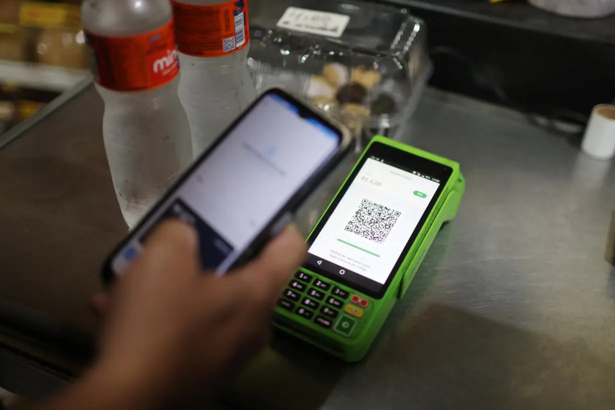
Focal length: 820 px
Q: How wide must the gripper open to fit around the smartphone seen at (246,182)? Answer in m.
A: about 0.071 m
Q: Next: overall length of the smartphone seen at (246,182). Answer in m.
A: about 0.182 m
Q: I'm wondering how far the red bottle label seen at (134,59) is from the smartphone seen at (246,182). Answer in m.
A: about 0.106 m
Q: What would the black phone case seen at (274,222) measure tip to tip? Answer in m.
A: about 0.180 m
